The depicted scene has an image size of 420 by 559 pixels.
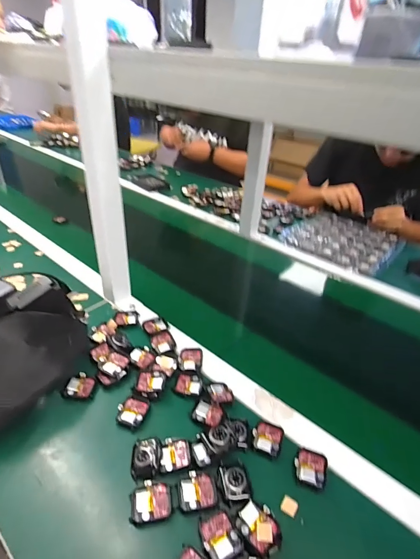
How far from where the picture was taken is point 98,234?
0.581 metres

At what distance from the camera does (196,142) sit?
143.1cm

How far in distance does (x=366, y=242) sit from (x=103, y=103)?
0.770 metres

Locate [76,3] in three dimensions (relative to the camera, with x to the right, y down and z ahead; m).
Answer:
(-0.163, -0.336, 0.404)

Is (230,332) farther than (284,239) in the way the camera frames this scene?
No

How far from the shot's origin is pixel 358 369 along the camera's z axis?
971mm

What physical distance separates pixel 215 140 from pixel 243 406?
121.8 centimetres

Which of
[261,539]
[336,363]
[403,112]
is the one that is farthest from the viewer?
[336,363]

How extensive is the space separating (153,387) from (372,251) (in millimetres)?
718

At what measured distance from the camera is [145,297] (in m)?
0.670

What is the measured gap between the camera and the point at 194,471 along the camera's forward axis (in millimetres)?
390

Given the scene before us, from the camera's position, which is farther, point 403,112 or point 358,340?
point 358,340

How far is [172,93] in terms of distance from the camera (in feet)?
1.281

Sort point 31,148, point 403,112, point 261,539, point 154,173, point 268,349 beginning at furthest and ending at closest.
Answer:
1. point 31,148
2. point 154,173
3. point 268,349
4. point 261,539
5. point 403,112

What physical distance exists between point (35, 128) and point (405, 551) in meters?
2.138

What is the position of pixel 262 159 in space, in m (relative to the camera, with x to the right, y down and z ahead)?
(0.134, -0.304, 0.843)

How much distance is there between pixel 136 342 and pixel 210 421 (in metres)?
0.194

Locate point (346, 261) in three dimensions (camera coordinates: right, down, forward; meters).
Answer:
(0.345, -0.047, 0.840)

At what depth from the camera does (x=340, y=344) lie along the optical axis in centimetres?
103.7

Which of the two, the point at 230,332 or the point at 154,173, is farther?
the point at 154,173

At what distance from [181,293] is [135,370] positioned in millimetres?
200

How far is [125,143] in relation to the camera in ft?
7.290

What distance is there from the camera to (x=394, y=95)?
0.264 m
